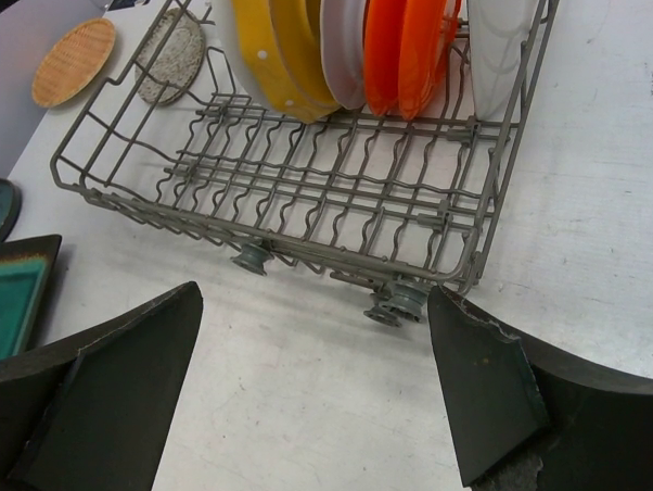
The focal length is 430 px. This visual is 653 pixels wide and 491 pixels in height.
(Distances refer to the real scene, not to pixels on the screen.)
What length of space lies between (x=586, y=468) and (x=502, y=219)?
0.955 ft

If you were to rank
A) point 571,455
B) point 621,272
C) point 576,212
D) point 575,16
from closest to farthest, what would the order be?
point 571,455, point 621,272, point 576,212, point 575,16

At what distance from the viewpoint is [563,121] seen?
343 millimetres

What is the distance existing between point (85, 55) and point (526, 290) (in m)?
0.761

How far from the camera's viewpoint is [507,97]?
32.6cm

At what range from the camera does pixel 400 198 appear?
37.1cm

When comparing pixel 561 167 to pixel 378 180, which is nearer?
pixel 561 167

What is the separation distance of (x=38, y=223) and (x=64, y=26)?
0.406m

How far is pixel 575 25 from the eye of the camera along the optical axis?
373 mm

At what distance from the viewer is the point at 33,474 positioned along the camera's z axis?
0.069 metres

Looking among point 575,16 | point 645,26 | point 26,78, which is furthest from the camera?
point 26,78

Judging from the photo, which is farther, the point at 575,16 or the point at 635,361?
the point at 575,16

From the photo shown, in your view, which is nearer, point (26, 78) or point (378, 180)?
point (378, 180)

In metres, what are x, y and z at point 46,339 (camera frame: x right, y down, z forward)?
(-0.322, 0.108, 0.485)

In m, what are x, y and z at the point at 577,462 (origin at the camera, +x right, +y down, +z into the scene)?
(0.038, 0.033, 0.063)

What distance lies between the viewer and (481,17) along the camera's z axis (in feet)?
0.777

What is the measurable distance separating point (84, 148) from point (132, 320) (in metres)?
0.610

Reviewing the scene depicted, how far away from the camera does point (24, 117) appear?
0.723 meters

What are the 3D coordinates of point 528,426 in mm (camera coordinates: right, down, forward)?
(36, 33, 75)

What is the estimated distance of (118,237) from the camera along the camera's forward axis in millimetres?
505

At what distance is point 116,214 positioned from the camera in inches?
20.60

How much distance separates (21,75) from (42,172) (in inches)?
8.30

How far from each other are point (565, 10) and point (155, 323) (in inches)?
17.58
